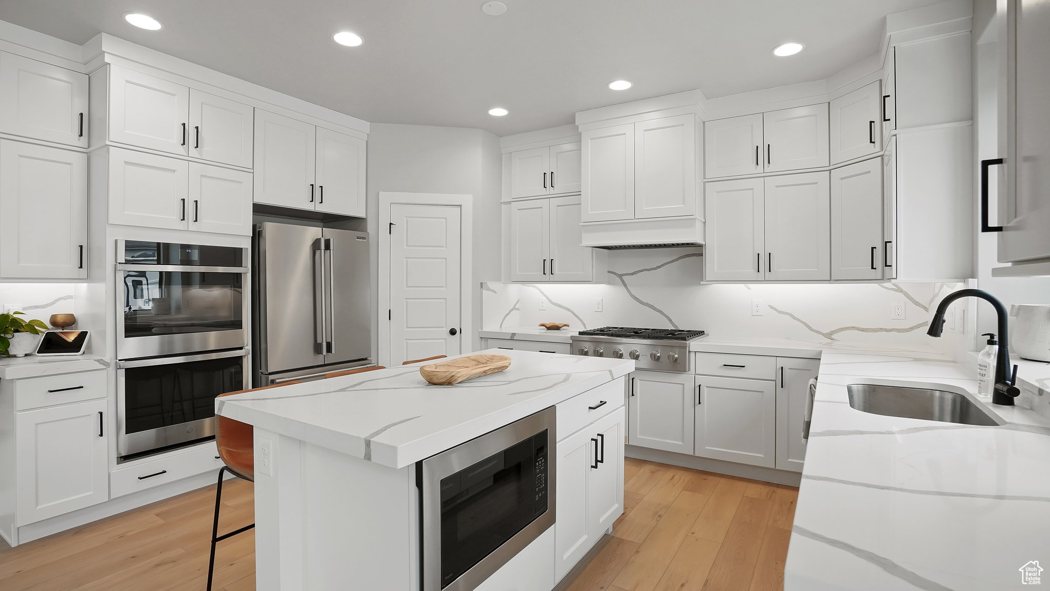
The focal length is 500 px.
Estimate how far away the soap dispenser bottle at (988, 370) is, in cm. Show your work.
Endpoints: (993, 333), (986, 400)
True span ≈ 23.9 cm
Apparent span = √((993 - 986)² + (400 - 333)²) = 67 px
Depth = focal length · true span / apparent span = 500 · 23.9 / 67 = 178.4 cm
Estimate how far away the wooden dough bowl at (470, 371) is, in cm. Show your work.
Endpoints: (422, 378), (511, 359)
True span ≈ 36.7 cm
Apparent span = √((511 - 422)² + (378 - 359)²) = 91 px
Depth = focal length · true span / apparent span = 500 · 36.7 / 91 = 201.6 cm
